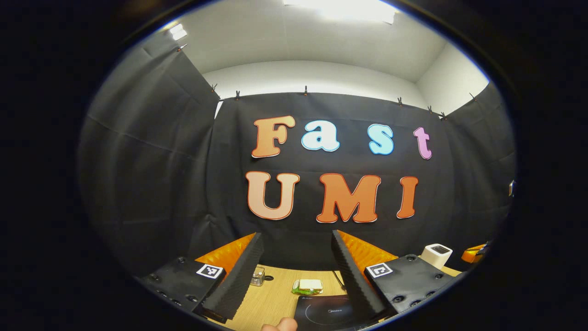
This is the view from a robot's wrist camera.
Query: Need depth of the jar at (x=258, y=276) from the camera. Use a full sentence.
Result: The z-distance from the camera to the jar at (x=258, y=276) is 47.8 cm.
Query: how far away is the jar at (x=258, y=276) from point (x=244, y=198)
Use a full sentence.
Result: The straight-line distance between point (x=244, y=198) and the jar at (x=258, y=276) is 53.3 cm.
Query: What depth would a depth sensor at the camera report for point (x=361, y=128)? Use a full sentence.
Result: The z-distance from the camera to point (x=361, y=128) is 84.3 cm.
Query: Say the depth of point (x=280, y=63). Use a full sentence.
Result: Measured from the camera, point (x=280, y=63) is 126.9 cm away.
Query: So how far away from us is point (x=282, y=75) in this picture? Use a full sentence.
Result: Relative to the camera, point (x=282, y=75) sits at a depth of 118.7 cm.
Query: quick check: point (x=244, y=198) or point (x=360, y=81) closer to cam? Use a full sentence.
Result: Measured from the camera, the closer of point (x=244, y=198) and point (x=360, y=81) is point (x=244, y=198).
